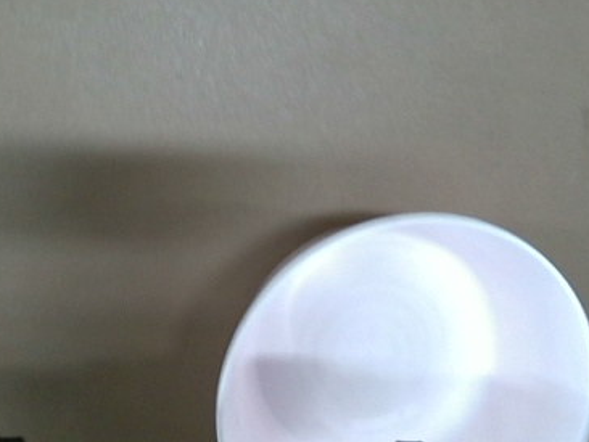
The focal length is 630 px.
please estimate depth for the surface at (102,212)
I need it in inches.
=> 7.5 inches
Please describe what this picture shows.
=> The picture shows a slightly blurry view from above of an apparently empty, whitish, round bowl-like container on a plain brownish-grey surface with soft shadows.
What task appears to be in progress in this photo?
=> No specific task can be determined, although the camera is positioned over a bowl-like container, possibly in order to handle it.
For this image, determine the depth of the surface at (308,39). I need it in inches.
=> 7.6 inches
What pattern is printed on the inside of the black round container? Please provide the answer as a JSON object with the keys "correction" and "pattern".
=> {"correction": "The round container is not black; it is whitish with a faint pink tint.", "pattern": "No printed pattern is visible inside it."}
